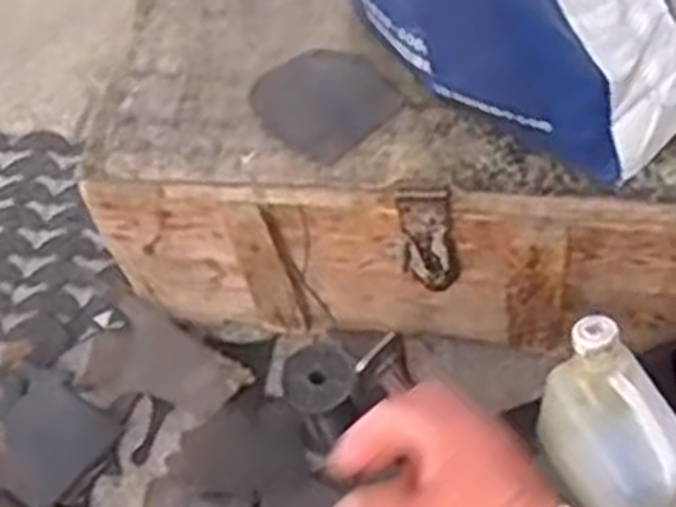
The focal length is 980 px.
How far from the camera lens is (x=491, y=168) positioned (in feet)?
2.141

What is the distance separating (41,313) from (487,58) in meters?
0.496

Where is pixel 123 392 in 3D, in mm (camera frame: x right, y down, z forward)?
(-179, 116, 833)

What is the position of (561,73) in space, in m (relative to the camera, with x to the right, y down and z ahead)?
(0.131, -0.105, 0.570)

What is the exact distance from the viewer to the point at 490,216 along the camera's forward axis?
664 mm

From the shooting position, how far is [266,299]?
2.531ft

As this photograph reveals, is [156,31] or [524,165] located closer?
[524,165]

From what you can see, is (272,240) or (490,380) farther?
(490,380)

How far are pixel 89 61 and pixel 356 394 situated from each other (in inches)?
19.86

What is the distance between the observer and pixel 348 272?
75.5 centimetres

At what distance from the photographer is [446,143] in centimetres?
67.0

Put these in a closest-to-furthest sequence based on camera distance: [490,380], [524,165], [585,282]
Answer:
[524,165] < [585,282] < [490,380]

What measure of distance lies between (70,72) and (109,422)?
400mm

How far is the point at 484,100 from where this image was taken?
2.015 ft

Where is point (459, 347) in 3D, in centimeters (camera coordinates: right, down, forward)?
(10.2, 7.9, 81.9)

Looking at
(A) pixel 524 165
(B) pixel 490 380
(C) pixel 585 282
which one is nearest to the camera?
(A) pixel 524 165

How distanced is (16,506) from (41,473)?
31 millimetres

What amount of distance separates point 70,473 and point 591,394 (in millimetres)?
411

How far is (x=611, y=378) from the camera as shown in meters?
0.619

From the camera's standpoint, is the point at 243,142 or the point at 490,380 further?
the point at 490,380

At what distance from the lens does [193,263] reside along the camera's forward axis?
2.563 feet

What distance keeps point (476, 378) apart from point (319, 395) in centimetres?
15.8

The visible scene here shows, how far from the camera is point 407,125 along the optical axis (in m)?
0.682
